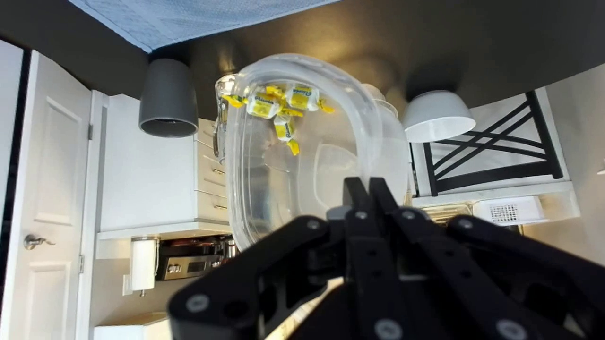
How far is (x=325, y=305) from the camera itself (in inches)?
3.46

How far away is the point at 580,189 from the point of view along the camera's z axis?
1.35 meters

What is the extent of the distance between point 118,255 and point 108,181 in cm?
47.5

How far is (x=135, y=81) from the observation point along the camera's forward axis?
592mm

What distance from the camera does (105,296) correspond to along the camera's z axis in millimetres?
2041

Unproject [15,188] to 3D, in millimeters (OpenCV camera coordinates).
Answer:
(-1312, 79, 1577)

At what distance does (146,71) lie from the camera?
56.9 cm

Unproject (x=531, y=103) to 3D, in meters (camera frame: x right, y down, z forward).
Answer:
(0.810, -0.241, 1.235)

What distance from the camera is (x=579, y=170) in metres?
1.33

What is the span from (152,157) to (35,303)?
0.89 m

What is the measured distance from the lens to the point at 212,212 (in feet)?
6.75

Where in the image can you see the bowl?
(321, 170)

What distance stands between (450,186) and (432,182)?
70mm

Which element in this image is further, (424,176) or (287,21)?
(424,176)

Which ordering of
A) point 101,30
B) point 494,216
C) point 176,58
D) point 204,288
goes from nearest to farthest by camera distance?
point 204,288
point 101,30
point 176,58
point 494,216

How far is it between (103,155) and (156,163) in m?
0.37

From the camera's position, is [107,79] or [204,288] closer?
[204,288]

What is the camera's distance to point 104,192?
2.07 m
